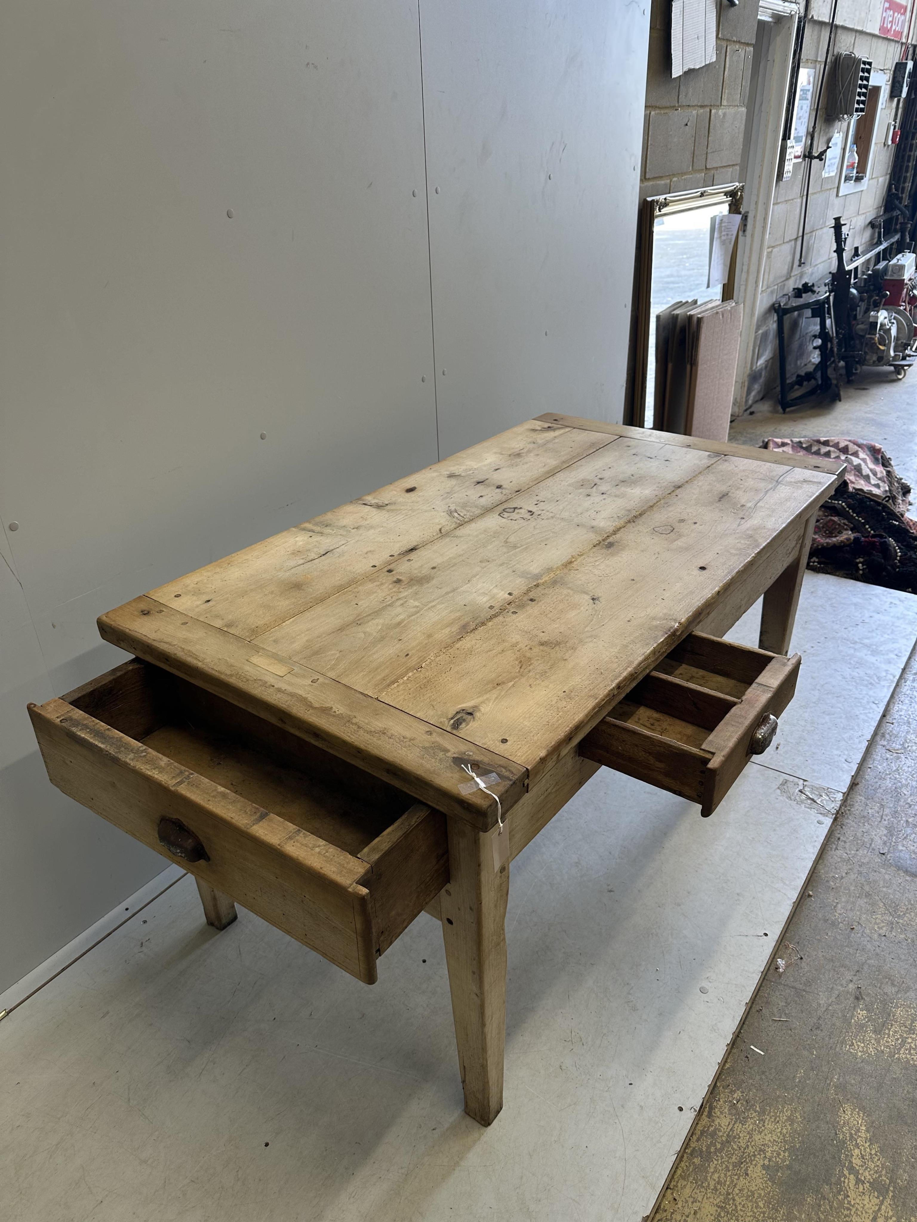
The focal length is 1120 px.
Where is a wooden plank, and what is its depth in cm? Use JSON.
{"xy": [481, 567], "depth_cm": 249.7}
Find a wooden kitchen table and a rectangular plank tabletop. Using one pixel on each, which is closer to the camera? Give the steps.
Wooden kitchen table: at (445, 689), depth ≈ 207.7 cm
Rectangular plank tabletop: at (478, 598), depth ≈ 237.0 cm
Depths: 207.7 < 237.0
Answer: wooden kitchen table
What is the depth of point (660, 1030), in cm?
256.4
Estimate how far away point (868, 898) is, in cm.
292.3
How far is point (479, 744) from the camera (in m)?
1.939
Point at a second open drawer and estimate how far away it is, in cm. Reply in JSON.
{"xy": [249, 810], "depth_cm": 190.7}
